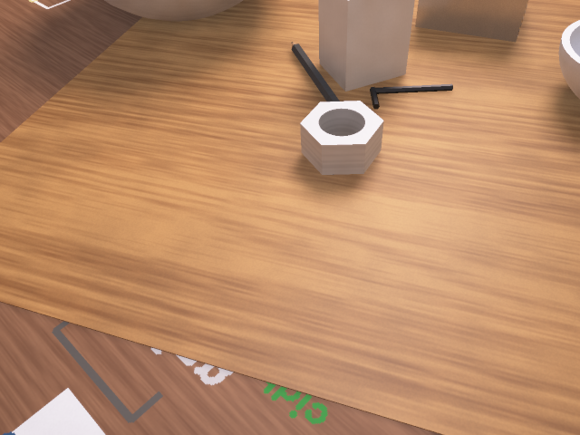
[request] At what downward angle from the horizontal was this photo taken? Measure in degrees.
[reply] 46
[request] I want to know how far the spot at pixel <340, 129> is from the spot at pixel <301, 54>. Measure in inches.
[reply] 3.4
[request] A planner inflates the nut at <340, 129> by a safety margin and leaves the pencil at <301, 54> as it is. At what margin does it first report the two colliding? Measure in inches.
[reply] 0.2
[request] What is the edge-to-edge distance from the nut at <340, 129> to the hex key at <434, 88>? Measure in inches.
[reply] 0.9
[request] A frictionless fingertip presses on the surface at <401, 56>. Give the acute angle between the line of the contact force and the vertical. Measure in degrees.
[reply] 90
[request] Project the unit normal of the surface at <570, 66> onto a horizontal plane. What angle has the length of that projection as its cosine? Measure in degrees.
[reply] 10
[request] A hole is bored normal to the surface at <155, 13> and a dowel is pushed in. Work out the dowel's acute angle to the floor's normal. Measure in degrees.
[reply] 43
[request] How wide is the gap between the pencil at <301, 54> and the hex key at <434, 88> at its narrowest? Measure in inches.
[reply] 0.7
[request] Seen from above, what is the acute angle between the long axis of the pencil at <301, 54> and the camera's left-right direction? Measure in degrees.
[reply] 72
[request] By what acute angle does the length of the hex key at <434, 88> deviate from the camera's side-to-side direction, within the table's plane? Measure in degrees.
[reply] 0
